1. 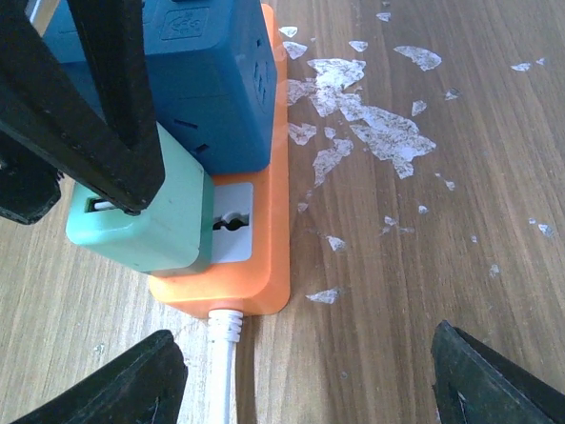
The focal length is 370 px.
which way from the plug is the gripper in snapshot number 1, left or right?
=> right
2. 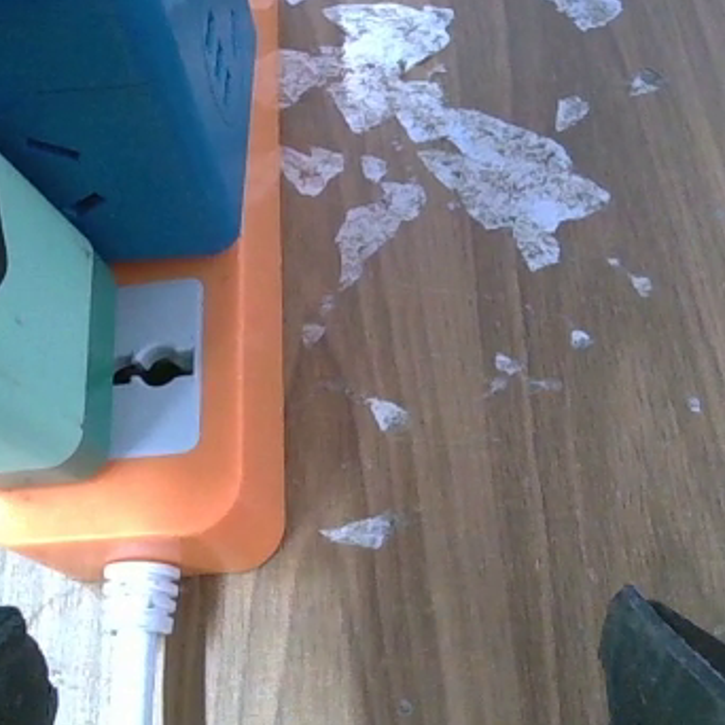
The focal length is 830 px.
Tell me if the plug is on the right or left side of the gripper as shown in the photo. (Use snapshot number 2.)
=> left
